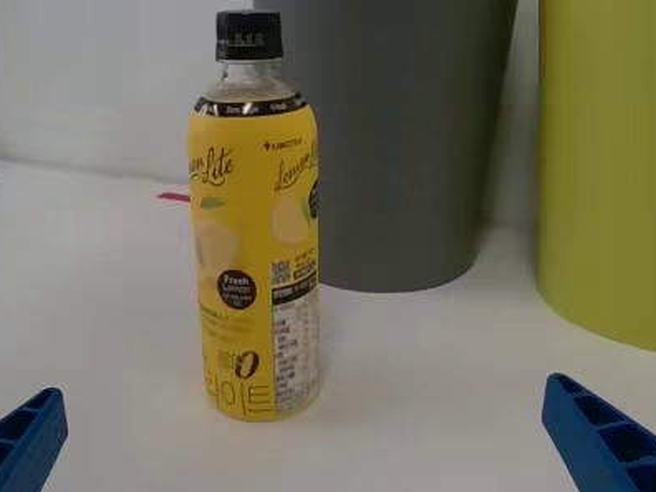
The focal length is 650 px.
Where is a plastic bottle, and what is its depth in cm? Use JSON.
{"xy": [255, 229], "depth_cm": 30.1}
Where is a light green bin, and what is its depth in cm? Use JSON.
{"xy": [625, 154], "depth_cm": 36.7}
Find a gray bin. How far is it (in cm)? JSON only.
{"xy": [385, 120], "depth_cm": 42.4}
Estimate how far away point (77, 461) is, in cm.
31.7
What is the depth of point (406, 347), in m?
0.411
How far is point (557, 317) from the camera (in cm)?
44.2
